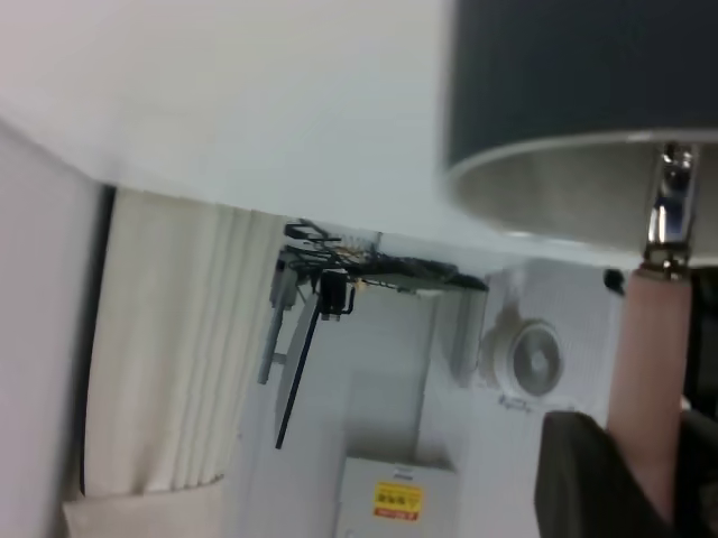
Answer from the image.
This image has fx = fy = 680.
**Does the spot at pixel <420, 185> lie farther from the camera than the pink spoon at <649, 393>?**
yes

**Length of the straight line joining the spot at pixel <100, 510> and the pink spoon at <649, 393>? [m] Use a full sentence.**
The spot at pixel <100, 510> and the pink spoon at <649, 393> sit about 0.74m from each other.

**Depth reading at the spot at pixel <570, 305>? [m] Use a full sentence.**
The z-distance from the camera to the spot at pixel <570, 305> is 2.90m.

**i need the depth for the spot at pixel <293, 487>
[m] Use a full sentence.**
From the viewpoint of this photo, the spot at pixel <293, 487> is 3.24m away.

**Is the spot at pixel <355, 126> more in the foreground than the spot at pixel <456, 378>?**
yes

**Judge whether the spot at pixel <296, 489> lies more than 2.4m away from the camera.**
yes

